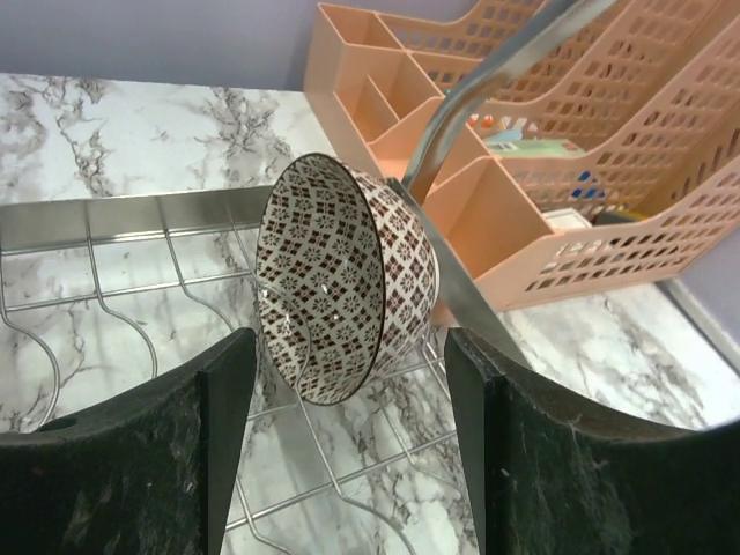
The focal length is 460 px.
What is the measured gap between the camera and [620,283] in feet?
1.391

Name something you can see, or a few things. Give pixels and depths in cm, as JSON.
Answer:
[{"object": "black-and-white patterned ceramic bowl", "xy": [345, 278], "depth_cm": 26.3}]

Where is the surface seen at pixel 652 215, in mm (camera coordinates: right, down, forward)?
(302, -69, 485)

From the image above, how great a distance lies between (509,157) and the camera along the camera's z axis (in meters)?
0.349

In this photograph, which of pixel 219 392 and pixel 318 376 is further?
pixel 318 376

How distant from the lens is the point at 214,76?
485 mm

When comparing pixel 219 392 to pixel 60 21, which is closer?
pixel 219 392

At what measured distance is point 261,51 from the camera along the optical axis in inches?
19.16

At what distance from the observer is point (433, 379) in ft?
1.000

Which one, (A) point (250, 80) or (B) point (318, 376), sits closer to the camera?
(B) point (318, 376)

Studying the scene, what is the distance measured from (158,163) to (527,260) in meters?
0.292

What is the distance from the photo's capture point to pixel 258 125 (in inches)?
17.11

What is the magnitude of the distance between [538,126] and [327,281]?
311mm

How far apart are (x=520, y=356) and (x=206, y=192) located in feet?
0.627

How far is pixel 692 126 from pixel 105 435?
50.4 cm

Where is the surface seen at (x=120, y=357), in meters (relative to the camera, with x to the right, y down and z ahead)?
(-0.141, 0.044, 0.253)

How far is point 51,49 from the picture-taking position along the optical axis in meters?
0.408

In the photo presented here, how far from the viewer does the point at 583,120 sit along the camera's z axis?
47.3 centimetres
